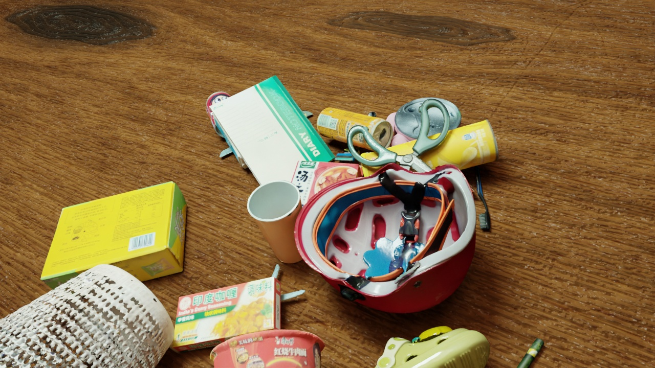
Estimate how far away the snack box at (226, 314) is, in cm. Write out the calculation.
Opposite edges: (174, 326), (280, 303)
Actual size parallel to the image plane ~ 15.4 cm
Size in pixels = sqrt((280 - 174)**2 + (326 - 303)**2) = 108 px
Focal length ~ 470 px
Distance = focal length * actual size / size in pixels = 470 * 15.4 / 108 = 67.0 cm
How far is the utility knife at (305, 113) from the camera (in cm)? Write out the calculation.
Opposite edges: (228, 143), (313, 113)
Actual size parallel to the image plane ~ 18.7 cm
Size in pixels = sqrt((313 - 228)**2 + (143 - 113)**2) = 90 px
Distance = focal length * actual size / size in pixels = 470 * 18.7 / 90 = 97.7 cm
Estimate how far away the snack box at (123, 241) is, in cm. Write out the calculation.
Opposite edges: (46, 258), (185, 224)
Actual size parallel to the image plane ~ 24.4 cm
Size in pixels = sqrt((185 - 46)**2 + (258 - 224)**2) = 143 px
Distance = focal length * actual size / size in pixels = 470 * 24.4 / 143 = 80.2 cm
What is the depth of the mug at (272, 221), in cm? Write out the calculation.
Opposite edges: (282, 181), (282, 262)
Actual size parallel to the image plane ~ 12.4 cm
Size in pixels = 262 - 181 = 81 px
Distance = focal length * actual size / size in pixels = 470 * 12.4 / 81 = 72.0 cm
